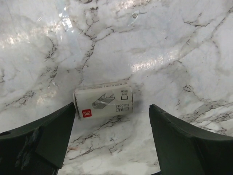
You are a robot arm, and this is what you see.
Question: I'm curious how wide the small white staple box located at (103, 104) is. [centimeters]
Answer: 3.3 cm

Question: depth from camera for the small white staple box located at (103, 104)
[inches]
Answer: 5.5 in

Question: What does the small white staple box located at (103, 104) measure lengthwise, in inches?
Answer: 2.2 in

